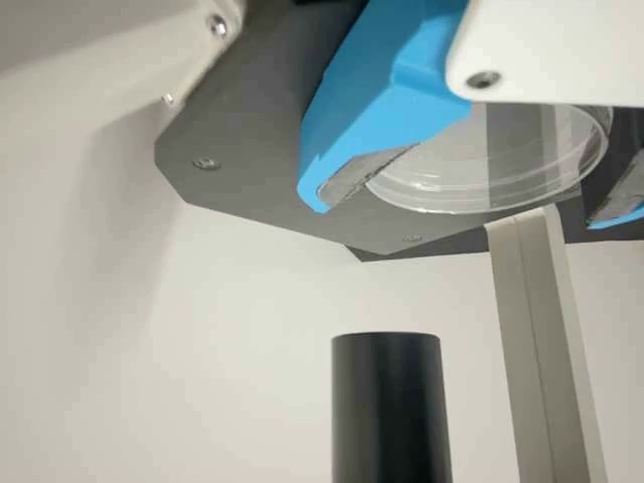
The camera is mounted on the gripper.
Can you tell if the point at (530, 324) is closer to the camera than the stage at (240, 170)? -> No
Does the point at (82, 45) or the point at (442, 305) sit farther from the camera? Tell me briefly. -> The more distant is the point at (442, 305).
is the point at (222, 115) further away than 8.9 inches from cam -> No
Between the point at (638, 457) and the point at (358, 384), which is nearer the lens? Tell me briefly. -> The nearer one is the point at (358, 384).
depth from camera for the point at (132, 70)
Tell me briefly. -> Roughly 5.2 inches.
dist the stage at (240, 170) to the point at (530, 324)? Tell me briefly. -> Around 8.0 inches.
